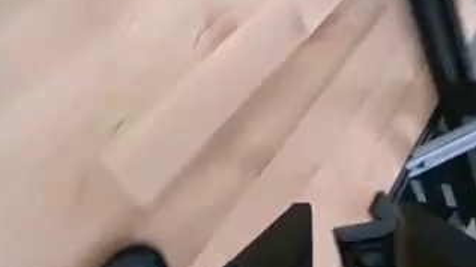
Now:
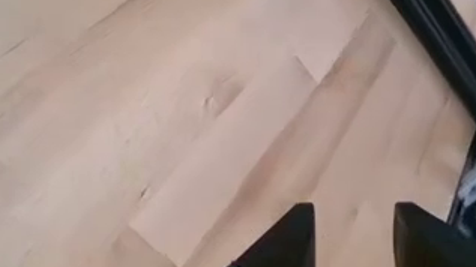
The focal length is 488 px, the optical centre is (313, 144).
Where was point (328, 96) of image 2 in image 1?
[315, 50]
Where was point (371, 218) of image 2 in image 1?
[331, 178]
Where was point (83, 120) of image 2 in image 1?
[69, 36]
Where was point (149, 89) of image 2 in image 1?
[143, 12]
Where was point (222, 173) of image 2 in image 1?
[202, 115]
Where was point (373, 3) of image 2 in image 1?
out of view
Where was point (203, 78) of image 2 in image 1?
[200, 10]
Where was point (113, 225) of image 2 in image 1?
[84, 156]
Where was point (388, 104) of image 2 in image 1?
[367, 67]
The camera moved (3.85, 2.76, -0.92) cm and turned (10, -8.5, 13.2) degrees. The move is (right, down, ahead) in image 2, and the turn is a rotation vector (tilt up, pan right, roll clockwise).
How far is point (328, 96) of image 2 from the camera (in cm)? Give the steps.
Same point in image 1: (315, 50)
Lens distortion: small
Without the rotation = (315, 50) rotated by (-10, 8.5, -13.2) degrees = (375, 129)
Parallax in x = 375 - 328 = 47 px
Pixels from centre = 375 - 313 = 62 px
Depth = (focal length * move right - pixels from centre * move ahead) / parallax = (488 * 3.85 - 62 * (-0.92)) / 47 = (1878.8 - (-57.04)) / 47 = 1935.84 / 47 = 41.2 cm
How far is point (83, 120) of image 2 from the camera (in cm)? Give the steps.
Same point in image 1: (69, 36)
Lens distortion: small
Without the rotation = (69, 36) rotated by (-10, 8.5, -13.2) degrees = (149, 172)
Parallax in x = 149 - 83 = 66 px
Pixels from centre = 149 - 313 = -164 px
Depth = (focal length * move right - pixels from centre * move ahead) / parallax = (488 * 3.85 - (-164) * (-0.92)) / 66 = (1878.8 - 150.88) / 66 = 1727.92 / 66 = 26.2 cm
